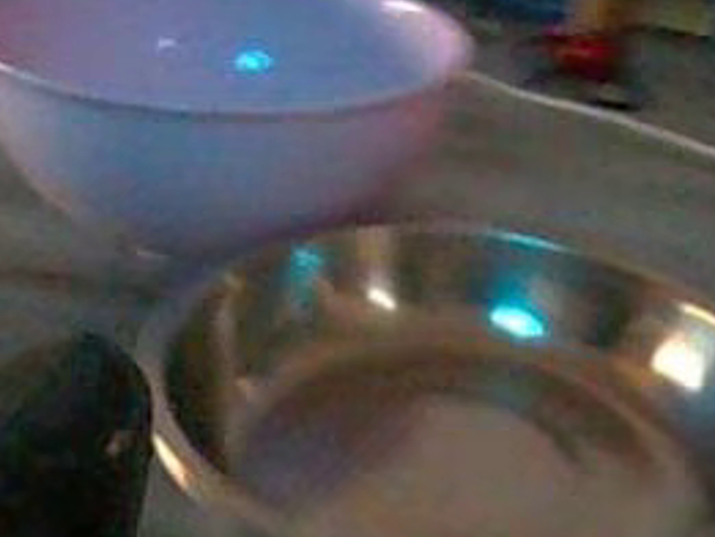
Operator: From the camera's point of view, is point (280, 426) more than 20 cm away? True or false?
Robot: True.
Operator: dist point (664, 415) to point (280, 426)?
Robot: 8.4 cm.
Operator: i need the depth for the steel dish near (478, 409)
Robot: 24.6 cm.
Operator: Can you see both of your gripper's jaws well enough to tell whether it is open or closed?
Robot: No, can't tell
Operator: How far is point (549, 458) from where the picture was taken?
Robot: 23.1 cm.
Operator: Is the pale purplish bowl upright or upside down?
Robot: Upright
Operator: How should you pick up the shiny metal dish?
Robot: Grip it by its rim and keep it level as you lift.
